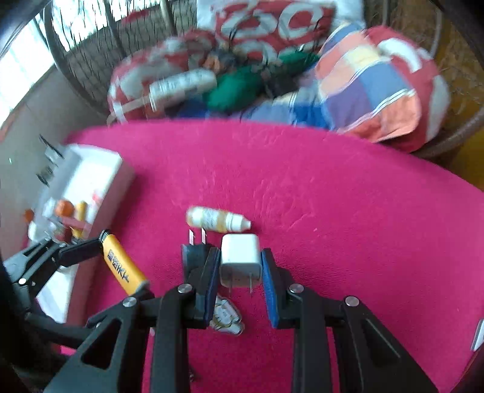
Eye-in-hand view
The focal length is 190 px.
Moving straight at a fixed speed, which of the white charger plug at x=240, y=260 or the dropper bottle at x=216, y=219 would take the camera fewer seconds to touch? the white charger plug
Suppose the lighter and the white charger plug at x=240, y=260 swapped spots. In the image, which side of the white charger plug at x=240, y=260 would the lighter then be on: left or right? right
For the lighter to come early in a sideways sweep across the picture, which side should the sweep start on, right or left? left
